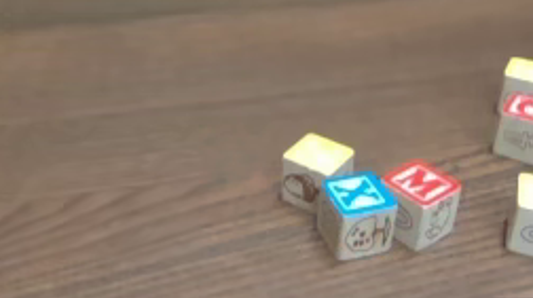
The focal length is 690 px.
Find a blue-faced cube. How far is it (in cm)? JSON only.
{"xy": [362, 210], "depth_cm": 33.8}
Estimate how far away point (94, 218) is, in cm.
38.1
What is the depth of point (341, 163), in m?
0.37
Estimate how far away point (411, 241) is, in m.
0.35
